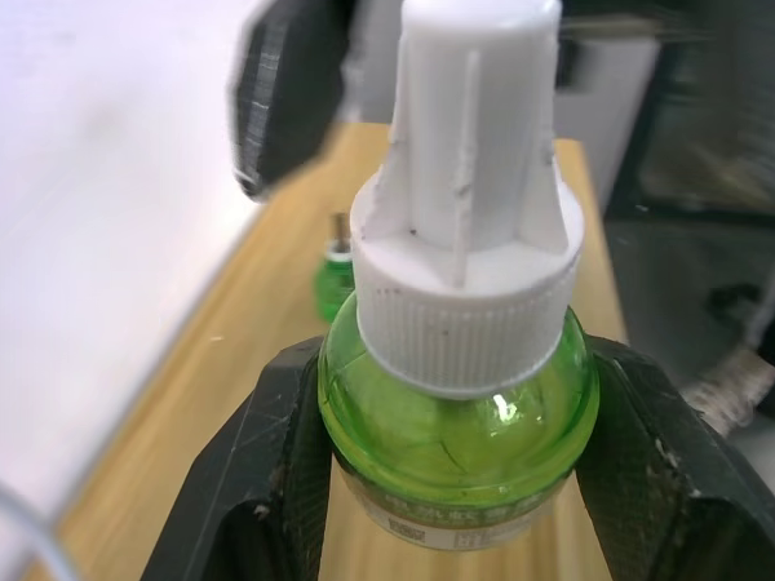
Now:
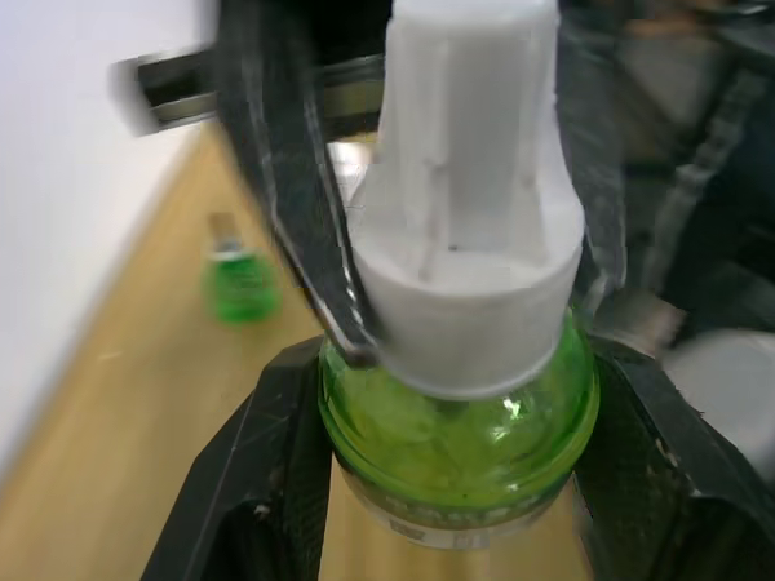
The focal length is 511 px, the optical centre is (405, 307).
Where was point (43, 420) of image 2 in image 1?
[151, 388]
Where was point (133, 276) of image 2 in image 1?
[245, 265]
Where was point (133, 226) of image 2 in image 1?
[250, 217]
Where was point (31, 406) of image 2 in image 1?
[142, 373]
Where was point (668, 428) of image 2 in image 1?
on the gripper
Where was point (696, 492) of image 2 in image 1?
on the gripper
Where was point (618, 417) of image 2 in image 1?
on the gripper
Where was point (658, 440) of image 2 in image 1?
on the gripper
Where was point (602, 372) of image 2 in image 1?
on the gripper
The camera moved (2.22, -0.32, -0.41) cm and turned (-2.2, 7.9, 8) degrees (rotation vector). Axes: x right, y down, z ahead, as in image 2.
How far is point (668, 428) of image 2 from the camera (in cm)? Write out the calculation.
Match in image 1: it moves with the camera, so can't triangulate
Depth by eye ~ 6.3 cm
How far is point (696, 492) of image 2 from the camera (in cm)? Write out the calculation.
Match in image 1: it moves with the camera, so can't triangulate
Depth by eye ~ 5.6 cm
